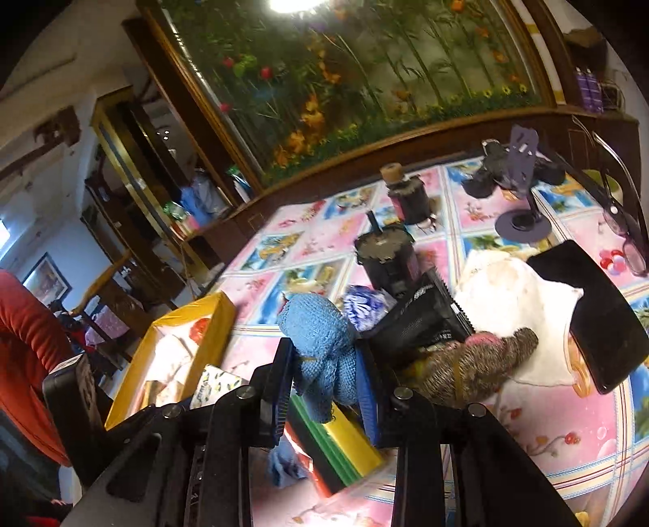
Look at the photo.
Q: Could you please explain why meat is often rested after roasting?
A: Resting lets the juices settle back through the meat, so less is lost when it is carved.
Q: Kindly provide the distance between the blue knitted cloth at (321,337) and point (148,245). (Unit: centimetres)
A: roughly 406.7 cm
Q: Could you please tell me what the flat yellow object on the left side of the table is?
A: An open yellow box
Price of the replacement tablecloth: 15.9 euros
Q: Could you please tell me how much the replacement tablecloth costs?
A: The replacement tablecloth costs 15.9 euros.
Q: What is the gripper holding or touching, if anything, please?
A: A blue knitted item
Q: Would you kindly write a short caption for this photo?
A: A robot gripper works above a cluttered table covered with a colourful patterned cloth.
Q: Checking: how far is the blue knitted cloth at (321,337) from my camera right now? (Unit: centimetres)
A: roughly 10.4 cm
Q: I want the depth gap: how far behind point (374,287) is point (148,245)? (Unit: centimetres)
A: roughly 287.1 cm
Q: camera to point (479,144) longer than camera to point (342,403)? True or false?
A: true
